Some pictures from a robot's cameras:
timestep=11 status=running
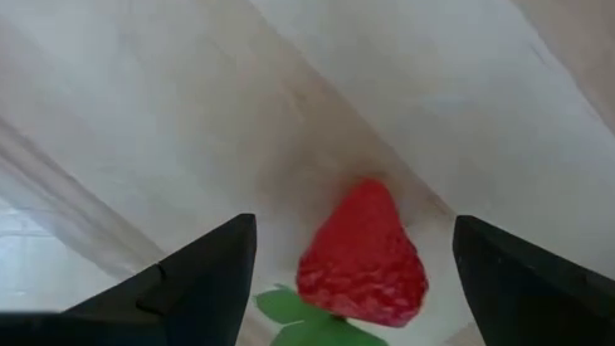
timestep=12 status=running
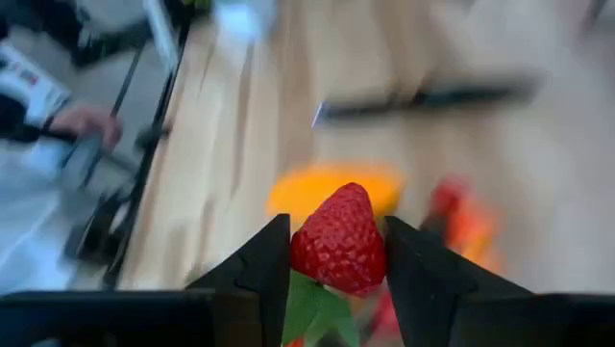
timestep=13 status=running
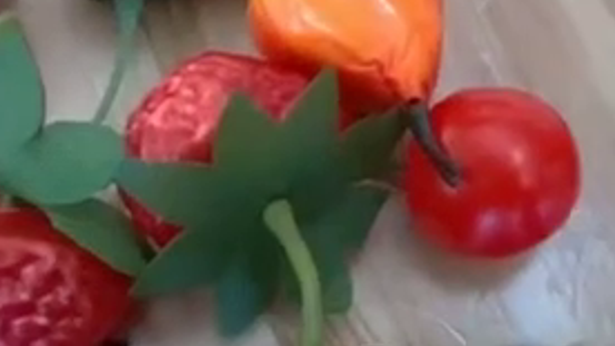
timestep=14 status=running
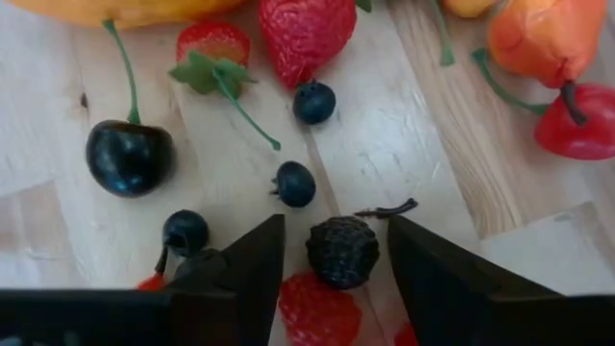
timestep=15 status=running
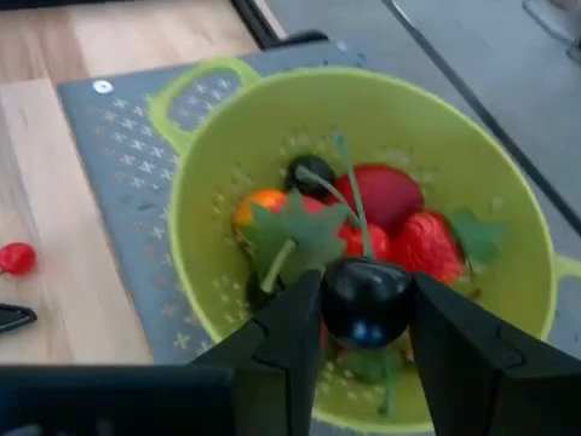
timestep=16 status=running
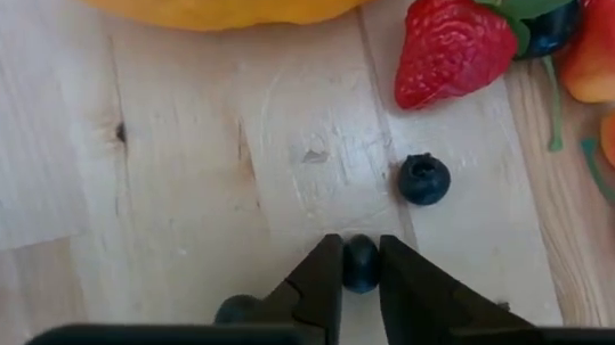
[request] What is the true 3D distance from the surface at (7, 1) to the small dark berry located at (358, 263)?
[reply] My estimate is 112 mm.
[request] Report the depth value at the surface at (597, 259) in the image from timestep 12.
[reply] About 206 mm.
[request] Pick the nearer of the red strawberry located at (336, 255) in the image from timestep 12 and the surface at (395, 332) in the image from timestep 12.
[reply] That would be the red strawberry located at (336, 255) in the image from timestep 12.
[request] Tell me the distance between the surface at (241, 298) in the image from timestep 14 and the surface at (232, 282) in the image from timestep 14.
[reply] Just about 4 mm.
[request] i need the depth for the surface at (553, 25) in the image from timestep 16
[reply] It's about 102 mm away.
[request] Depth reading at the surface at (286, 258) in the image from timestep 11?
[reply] The surface at (286, 258) in the image from timestep 11 sits about 121 mm away.
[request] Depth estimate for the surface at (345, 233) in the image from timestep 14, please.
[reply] The surface at (345, 233) in the image from timestep 14 sits about 100 mm away.
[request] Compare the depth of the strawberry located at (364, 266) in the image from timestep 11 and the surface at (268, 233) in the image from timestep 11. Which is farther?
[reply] That would be the surface at (268, 233) in the image from timestep 11.
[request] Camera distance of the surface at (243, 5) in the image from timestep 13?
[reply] Looks like 134 mm.
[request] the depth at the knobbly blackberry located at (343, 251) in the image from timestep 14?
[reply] 97 mm from the camera.
